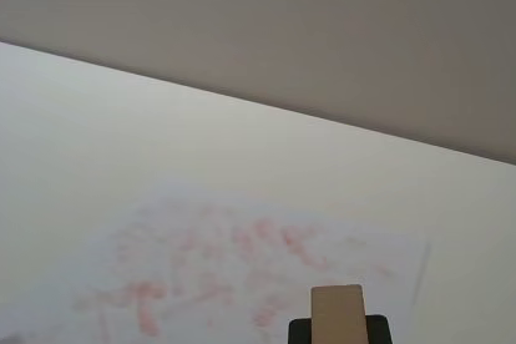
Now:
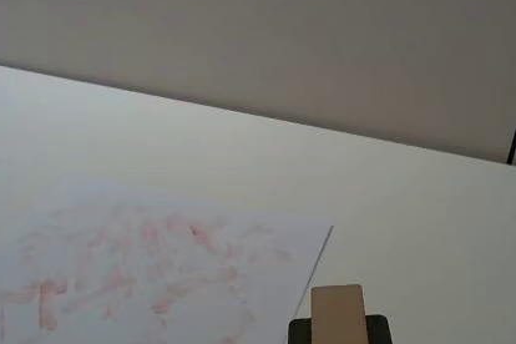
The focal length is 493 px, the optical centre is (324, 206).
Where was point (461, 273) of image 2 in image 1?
out of view
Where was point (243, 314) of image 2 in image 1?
hidden
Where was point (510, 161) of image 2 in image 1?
out of view
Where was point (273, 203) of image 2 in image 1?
[364, 215]
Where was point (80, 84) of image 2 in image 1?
[154, 82]
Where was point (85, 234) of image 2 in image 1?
[176, 237]
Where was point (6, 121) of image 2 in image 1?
[86, 117]
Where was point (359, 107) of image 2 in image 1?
[445, 119]
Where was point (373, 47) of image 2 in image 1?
[468, 58]
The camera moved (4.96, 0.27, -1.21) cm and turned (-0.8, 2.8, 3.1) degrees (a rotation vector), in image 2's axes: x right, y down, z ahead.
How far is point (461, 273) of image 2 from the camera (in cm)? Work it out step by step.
Same point in image 1: out of view, so can't triangulate
Estimated depth ≈ 31.3 cm
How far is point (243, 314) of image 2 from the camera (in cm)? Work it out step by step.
Same point in image 1: hidden, so can't triangulate
Estimated depth ≈ 28.0 cm
